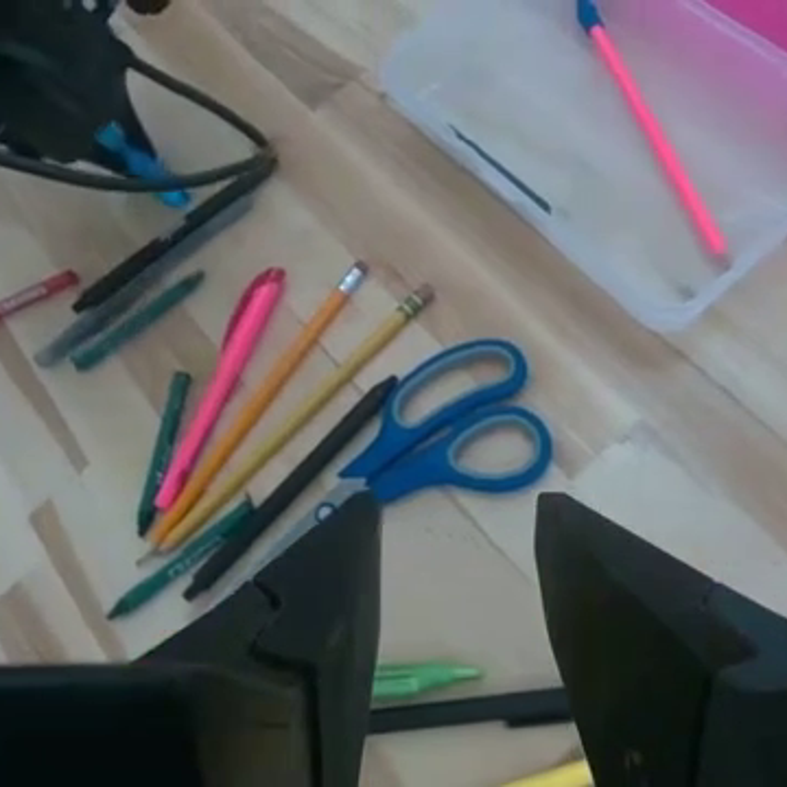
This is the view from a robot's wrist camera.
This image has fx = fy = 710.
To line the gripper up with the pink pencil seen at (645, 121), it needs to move 12 centimetres to the right.
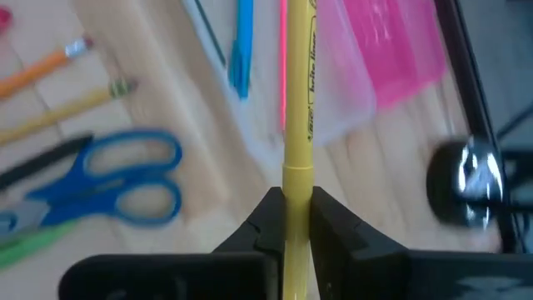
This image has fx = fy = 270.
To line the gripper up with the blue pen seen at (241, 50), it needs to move 3 centimetres to the left.
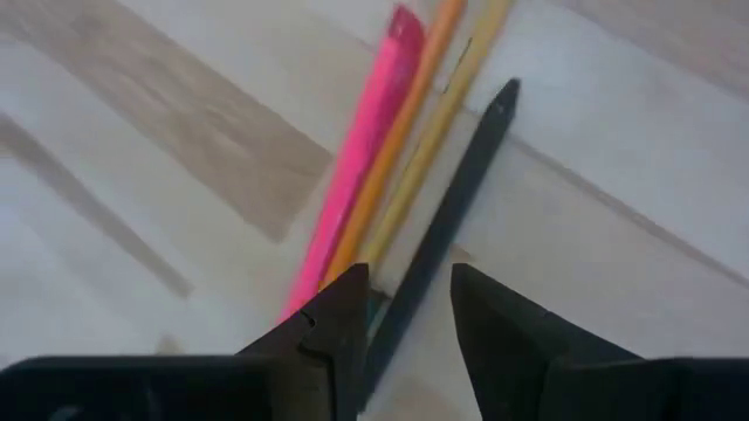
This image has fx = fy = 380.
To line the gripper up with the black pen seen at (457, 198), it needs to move 2 centimetres to the right.
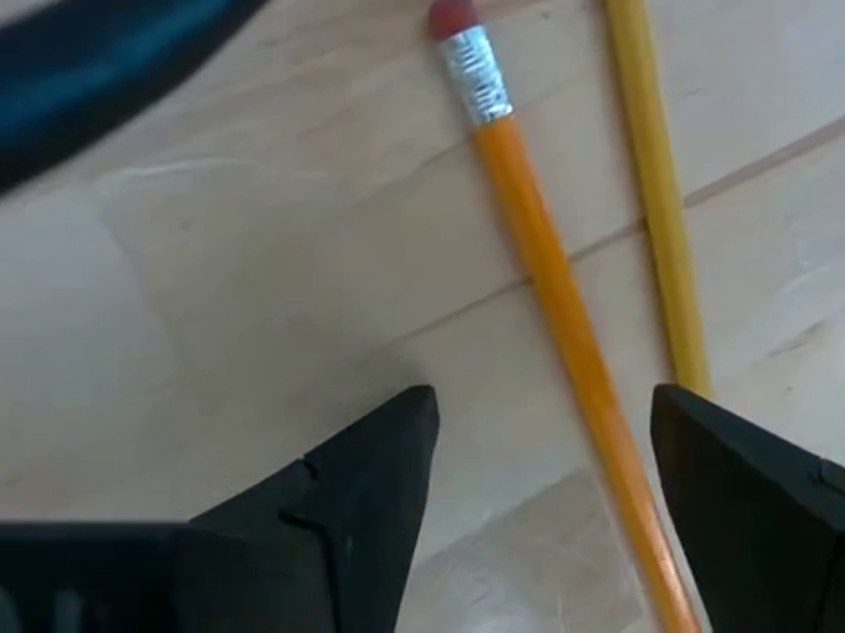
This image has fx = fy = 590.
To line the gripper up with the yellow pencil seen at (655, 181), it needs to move 2 centimetres to the right.
